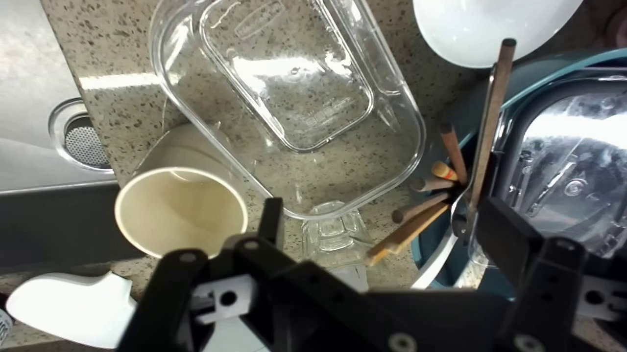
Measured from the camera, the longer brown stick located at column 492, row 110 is 19.3 centimeters away.
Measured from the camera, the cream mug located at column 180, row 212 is 31.5 centimeters away.
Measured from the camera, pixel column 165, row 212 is 30.0 centimeters away.
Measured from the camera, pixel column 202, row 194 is 33.4 centimeters away.
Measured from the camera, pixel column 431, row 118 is 35.6 centimeters away.
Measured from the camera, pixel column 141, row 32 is 27.3 centimeters away.
